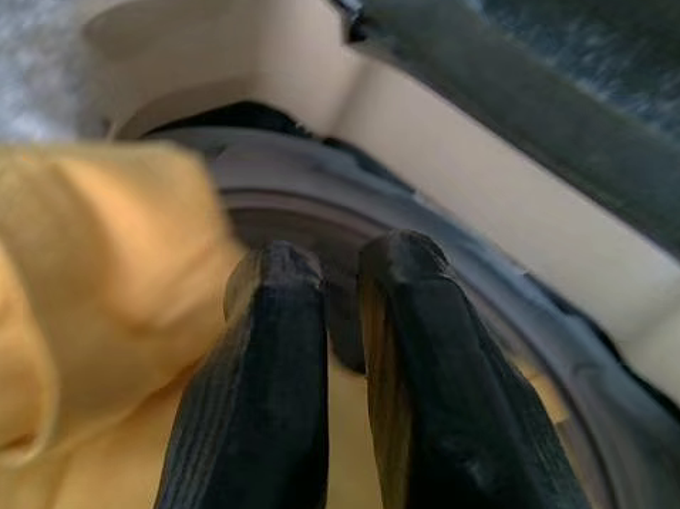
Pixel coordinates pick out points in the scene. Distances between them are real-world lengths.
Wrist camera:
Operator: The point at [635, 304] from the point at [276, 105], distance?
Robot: approximately 0.288 meters
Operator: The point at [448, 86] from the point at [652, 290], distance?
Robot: approximately 0.188 meters
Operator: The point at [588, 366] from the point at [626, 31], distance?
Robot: approximately 0.236 meters
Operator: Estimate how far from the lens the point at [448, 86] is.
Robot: approximately 0.389 meters
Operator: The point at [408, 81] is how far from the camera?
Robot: approximately 0.404 meters
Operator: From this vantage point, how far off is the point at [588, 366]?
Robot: approximately 0.444 meters
